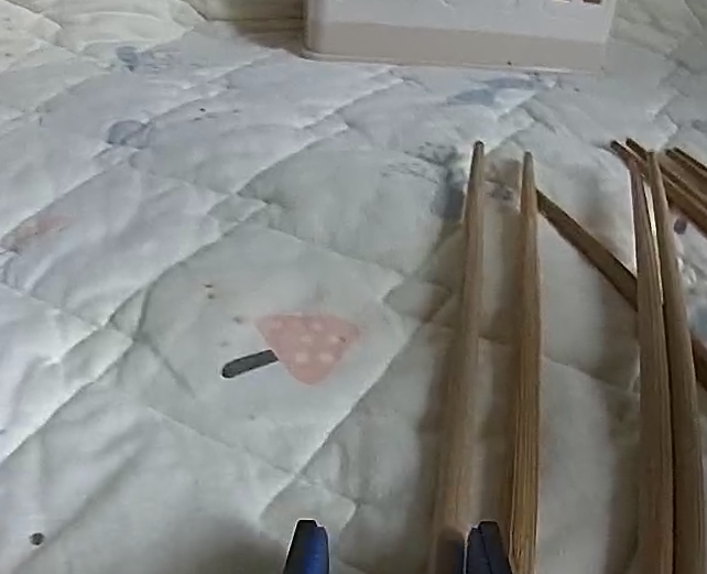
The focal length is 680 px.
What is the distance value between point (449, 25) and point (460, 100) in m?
0.068

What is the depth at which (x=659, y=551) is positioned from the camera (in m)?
0.126

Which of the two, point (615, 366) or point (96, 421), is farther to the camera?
point (615, 366)

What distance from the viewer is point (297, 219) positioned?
230mm

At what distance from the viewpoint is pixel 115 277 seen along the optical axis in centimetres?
20.0

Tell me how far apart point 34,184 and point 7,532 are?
0.538 ft

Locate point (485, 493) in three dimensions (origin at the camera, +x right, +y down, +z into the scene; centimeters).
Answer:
(2.9, 4.5, 14.3)

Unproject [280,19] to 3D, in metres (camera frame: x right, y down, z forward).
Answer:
(-0.050, -0.177, 0.423)

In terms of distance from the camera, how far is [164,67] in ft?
1.184

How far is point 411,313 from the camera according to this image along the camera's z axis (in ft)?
0.629

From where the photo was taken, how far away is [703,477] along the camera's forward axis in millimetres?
148

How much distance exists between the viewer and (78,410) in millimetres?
156

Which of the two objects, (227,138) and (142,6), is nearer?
(227,138)

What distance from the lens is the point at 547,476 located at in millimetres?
147

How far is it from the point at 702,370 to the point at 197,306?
0.146 m

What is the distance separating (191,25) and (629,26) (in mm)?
327

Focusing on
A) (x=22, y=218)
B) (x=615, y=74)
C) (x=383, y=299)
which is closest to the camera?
(x=383, y=299)

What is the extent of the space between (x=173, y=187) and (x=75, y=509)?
14.1 cm

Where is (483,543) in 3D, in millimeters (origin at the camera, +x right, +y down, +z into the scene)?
(21, 41, 103)

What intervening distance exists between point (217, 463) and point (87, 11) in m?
0.354

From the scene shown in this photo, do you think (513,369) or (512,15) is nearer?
(513,369)

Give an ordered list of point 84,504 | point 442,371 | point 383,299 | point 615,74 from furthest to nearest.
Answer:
point 615,74 > point 383,299 > point 442,371 > point 84,504

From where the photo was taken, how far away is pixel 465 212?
23.7 centimetres
